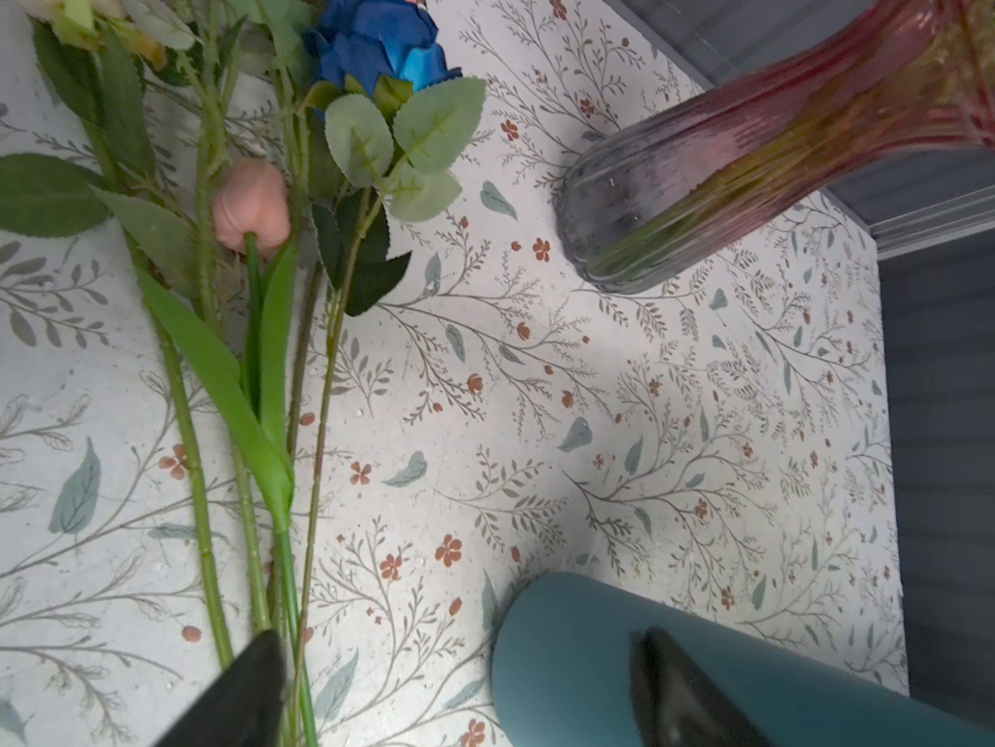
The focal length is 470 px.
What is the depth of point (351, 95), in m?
0.21
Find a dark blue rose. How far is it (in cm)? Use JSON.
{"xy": [374, 34], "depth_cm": 20.8}
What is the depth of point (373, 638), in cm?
24.3
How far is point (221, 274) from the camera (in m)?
0.22
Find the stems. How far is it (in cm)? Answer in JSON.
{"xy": [194, 449], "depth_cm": 20.6}
